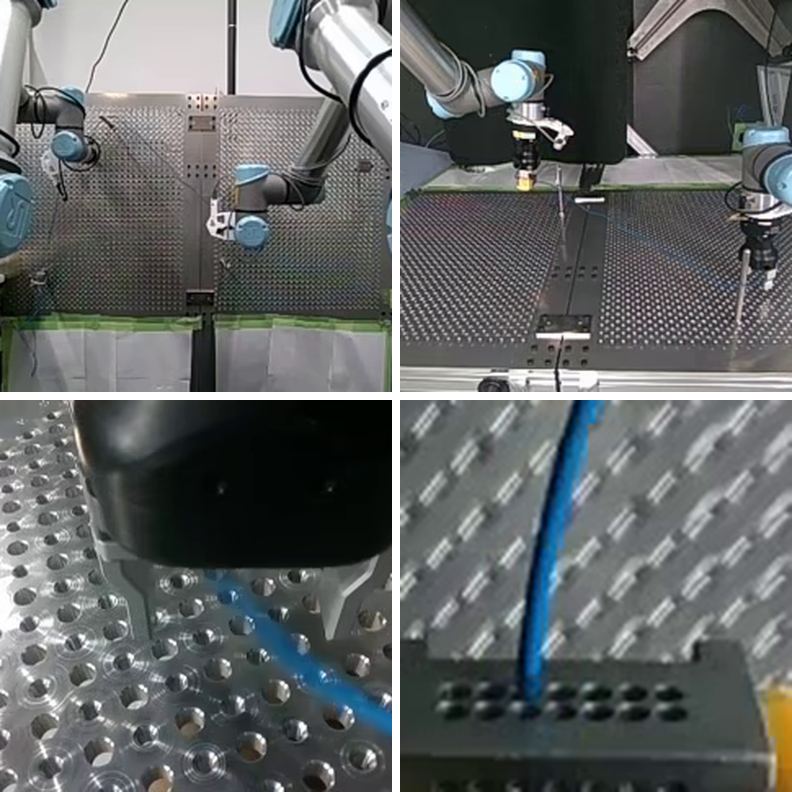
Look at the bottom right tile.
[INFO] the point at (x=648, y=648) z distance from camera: 336mm
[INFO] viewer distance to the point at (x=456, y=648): 334mm
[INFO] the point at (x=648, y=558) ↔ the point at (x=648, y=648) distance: 30mm
